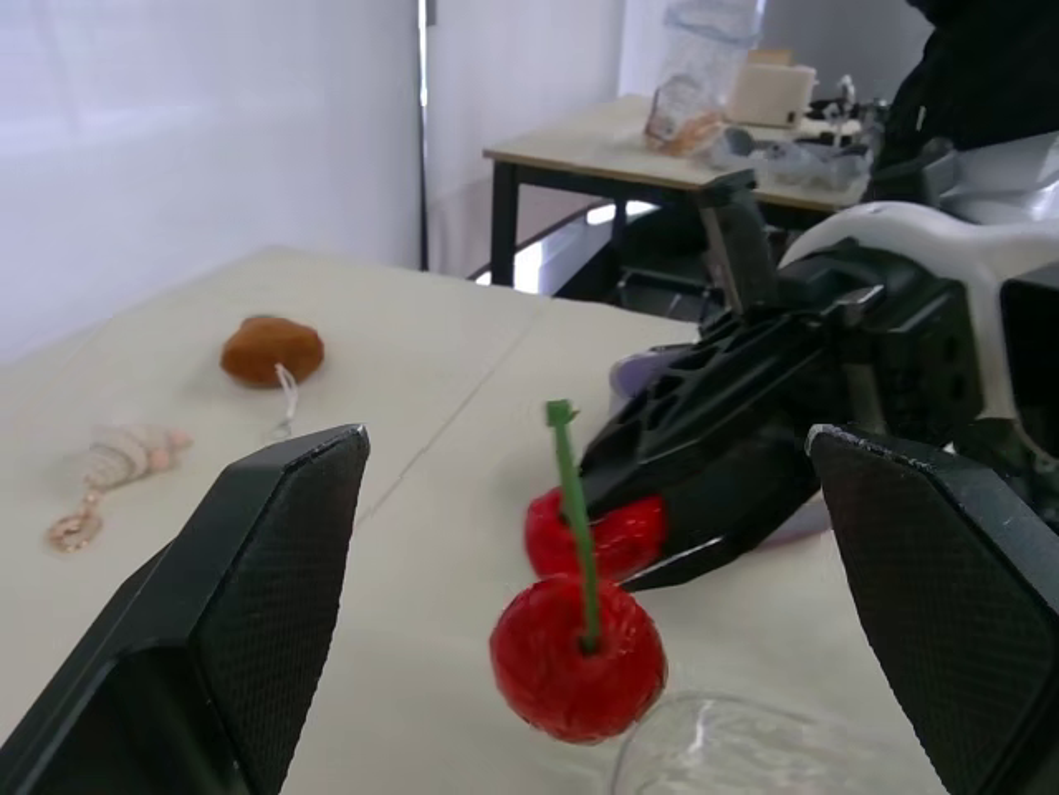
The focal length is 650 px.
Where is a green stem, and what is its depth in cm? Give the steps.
Position in the image: (571, 499)
Endpoints: (559, 399), (590, 651)
Span in the image = √((590 − 559)² + (651 − 399)²) = 254 px
True span ≈ 4.0 cm
Depth = focal length × true span / span in the image = 650 × 4.0 / 254 = 10.2 cm
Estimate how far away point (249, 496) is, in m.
0.070
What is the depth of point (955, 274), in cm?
13.9
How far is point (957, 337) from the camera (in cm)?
13.6
